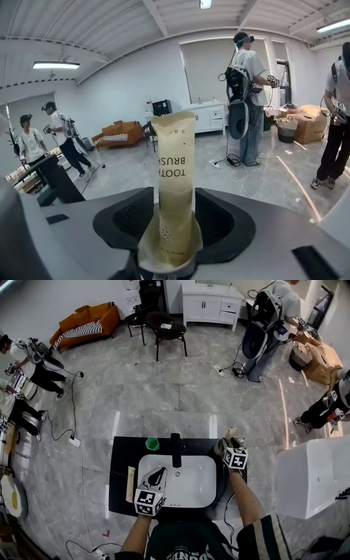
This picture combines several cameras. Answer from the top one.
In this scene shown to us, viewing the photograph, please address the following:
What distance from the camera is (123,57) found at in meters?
2.336

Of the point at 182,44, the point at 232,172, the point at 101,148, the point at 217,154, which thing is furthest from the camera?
the point at 101,148

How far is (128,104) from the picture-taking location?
113.26 inches

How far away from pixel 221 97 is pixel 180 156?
2.953m

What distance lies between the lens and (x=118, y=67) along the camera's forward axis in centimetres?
246.2

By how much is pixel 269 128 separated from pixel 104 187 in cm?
374.6

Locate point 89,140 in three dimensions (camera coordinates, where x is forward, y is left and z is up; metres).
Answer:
(3.481, 3.487, -0.046)

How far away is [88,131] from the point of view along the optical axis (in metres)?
3.450

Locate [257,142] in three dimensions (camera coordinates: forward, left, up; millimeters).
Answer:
(1125, -1088, -41)

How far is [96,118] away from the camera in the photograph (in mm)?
3199

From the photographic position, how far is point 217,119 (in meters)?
2.234

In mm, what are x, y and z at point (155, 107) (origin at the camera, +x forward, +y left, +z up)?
(2416, 475, 795)

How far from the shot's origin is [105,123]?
323.0 centimetres

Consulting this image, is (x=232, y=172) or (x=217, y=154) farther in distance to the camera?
(x=217, y=154)

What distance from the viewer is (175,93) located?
8.543 feet

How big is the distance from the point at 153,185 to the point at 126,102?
104.03 inches

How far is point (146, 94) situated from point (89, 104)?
7.772 feet

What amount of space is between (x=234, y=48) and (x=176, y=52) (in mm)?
1589

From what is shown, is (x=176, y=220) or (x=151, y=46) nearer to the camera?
(x=176, y=220)

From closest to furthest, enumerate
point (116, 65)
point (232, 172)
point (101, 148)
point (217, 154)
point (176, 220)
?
point (176, 220)
point (232, 172)
point (217, 154)
point (116, 65)
point (101, 148)

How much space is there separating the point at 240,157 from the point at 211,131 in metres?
1.381

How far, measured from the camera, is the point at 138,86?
8.657 feet
